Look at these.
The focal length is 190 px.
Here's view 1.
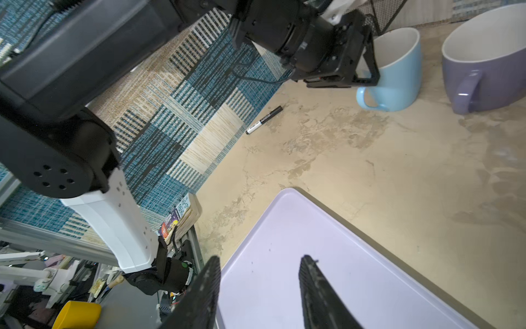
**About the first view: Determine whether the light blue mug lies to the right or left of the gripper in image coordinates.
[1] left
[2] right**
2

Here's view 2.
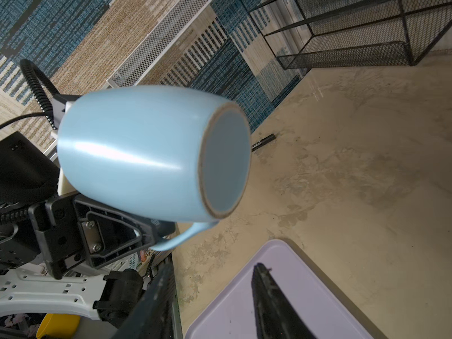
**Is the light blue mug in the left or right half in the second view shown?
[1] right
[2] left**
2

